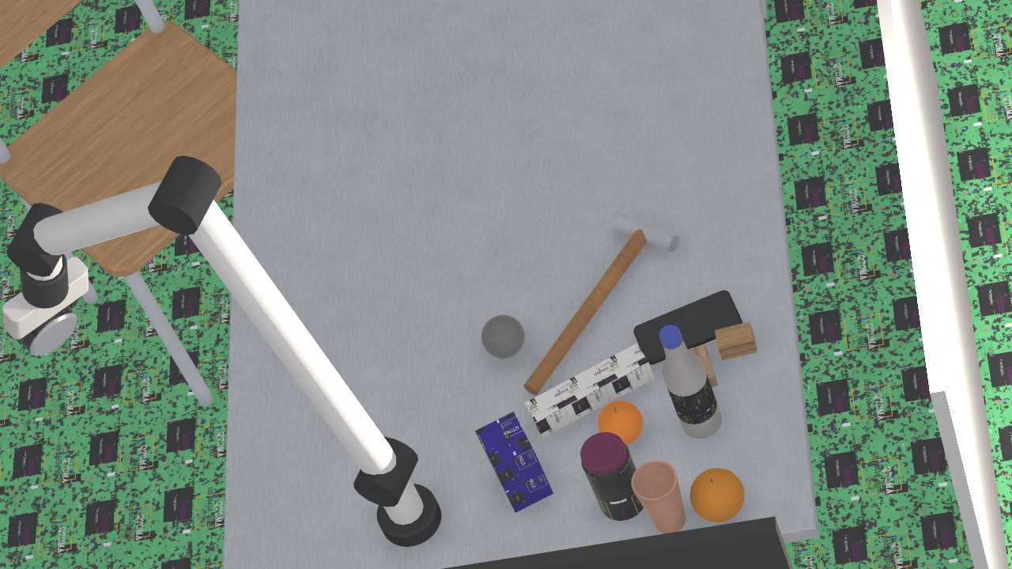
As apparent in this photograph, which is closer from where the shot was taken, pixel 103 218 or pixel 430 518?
pixel 103 218

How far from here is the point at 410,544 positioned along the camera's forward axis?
14.628 feet

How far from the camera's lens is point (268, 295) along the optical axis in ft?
13.272

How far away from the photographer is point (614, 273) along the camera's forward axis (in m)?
4.629

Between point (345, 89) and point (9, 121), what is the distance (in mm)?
1521

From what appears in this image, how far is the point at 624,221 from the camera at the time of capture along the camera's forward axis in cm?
467.8

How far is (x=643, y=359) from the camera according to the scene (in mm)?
4497

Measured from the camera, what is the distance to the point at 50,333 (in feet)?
14.440

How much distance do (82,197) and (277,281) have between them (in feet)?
2.743

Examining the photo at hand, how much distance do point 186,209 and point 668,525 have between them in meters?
0.905

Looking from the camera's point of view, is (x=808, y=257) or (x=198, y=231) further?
(x=808, y=257)

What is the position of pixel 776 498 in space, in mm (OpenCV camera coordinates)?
(386, 305, 4360)

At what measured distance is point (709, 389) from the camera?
172.61 inches

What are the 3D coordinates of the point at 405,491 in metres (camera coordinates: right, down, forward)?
(-0.144, 0.298, 4.395)

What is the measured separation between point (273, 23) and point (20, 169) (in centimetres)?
72.4

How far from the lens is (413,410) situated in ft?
15.111

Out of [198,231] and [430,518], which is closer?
[198,231]
